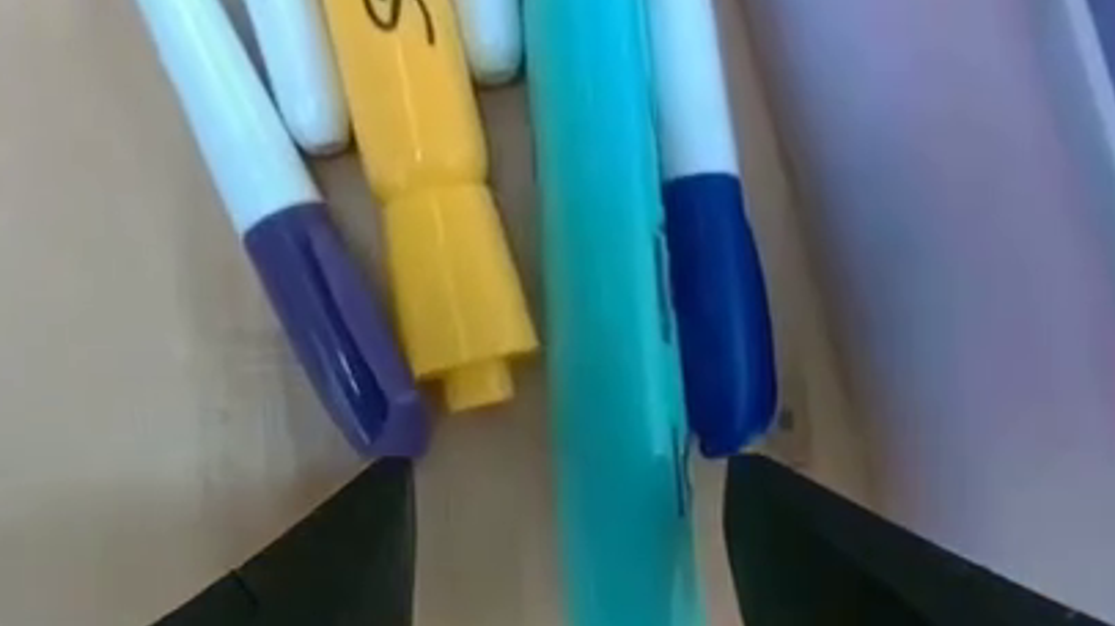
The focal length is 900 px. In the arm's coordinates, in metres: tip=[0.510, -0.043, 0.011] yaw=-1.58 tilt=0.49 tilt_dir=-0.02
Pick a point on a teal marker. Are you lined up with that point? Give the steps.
Teal marker: at (605, 275)
Going straight down, the gripper lands at: (590, 501)
Error right in the picture ≈ 0.002 m
Error up in the picture ≈ 0.028 m
Picture right, in the arm's axes = (cos(yaw), sin(yaw)) = (cos(-1.58), sin(-1.58)) = (-0.009, -1.000)
Picture up, in the arm's axes = (-sin(yaw), cos(yaw)) = (1.000, -0.009)
Move = error right × picture right + error up × picture up = 0.002 × (-0.009, -1.000) + 0.028 × (1.000, -0.009) = (0.028, -0.002) m
New position = tip + move = (0.510, -0.043) + (0.028, -0.002) = (0.538, -0.045) m
Length of the move = √(0.028² + (-0.002)²) = 0.028 m
Lined up (within 0.02 m)? 0.028 ≥ 0.02, so no
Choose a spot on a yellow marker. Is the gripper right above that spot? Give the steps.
Yellow marker: at (413, 124)
Going straight down, the gripper lands at: (590, 501)
Error right in the picture ≈ -0.022 m
Error up in the picture ≈ 0.049 m
Picture right, in the arm's axes = (cos(yaw), sin(yaw)) = (cos(-1.58), sin(-1.58)) = (-0.009, -1.000)
Picture up, in the arm's axes = (-sin(yaw), cos(yaw)) = (1.000, -0.009)
Move = error right × picture right + error up × picture up = -0.022 × (-0.009, -1.000) + 0.049 × (1.000, -0.009) = (0.049, 0.022) m
New position = tip + move = (0.510, -0.043) + (0.049, 0.022) = (0.559, -0.021) m
Length of the move = √(0.049² + 0.022²) = 0.054 m
Lined up (within 0.02 m)? 0.054 ≥ 0.02, so no
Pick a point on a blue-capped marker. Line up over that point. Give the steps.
Blue-capped marker: at (704, 221)
Going straight down, the gripper lands at: (590, 501)
Error right in the picture ≈ 0.016 m
Error up in the picture ≈ 0.036 m
Picture right, in the arm's axes = (cos(yaw), sin(yaw)) = (cos(-1.58), sin(-1.58)) = (-0.009, -1.000)
Picture up, in the arm's axes = (-sin(yaw), cos(yaw)) = (1.000, -0.009)
Move = error right × picture right + error up × picture up = 0.016 × (-0.009, -1.000) + 0.036 × (1.000, -0.009) = (0.036, -0.016) m
New position = tip + move = (0.510, -0.043) + (0.036, -0.016) = (0.546, -0.059) m
Length of the move = √(0.036² + (-0.016)²) = 0.039 m
Lined up before moving (within 0.02 m)? 0.039 ≥ 0.02, so no
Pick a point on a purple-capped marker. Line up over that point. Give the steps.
Purple-capped marker: at (278, 210)
Going straight down, the gripper lands at: (590, 501)
Error right in the picture ≈ -0.040 m
Error up in the picture ≈ 0.038 m
Picture right, in the arm's axes = (cos(yaw), sin(yaw)) = (cos(-1.58), sin(-1.58)) = (-0.009, -1.000)
Picture up, in the arm's axes = (-sin(yaw), cos(yaw)) = (1.000, -0.009)
Move = error right × picture right + error up × picture up = -0.040 × (-0.009, -1.000) + 0.038 × (1.000, -0.009) = (0.038, 0.040) m
New position = tip + move = (0.510, -0.043) + (0.038, 0.040) = (0.548, -0.003) m
Length of the move = √(0.038² + 0.040²) = 0.055 m
Lined up before moving (within 0.02 m)? 0.055 ≥ 0.02, so no
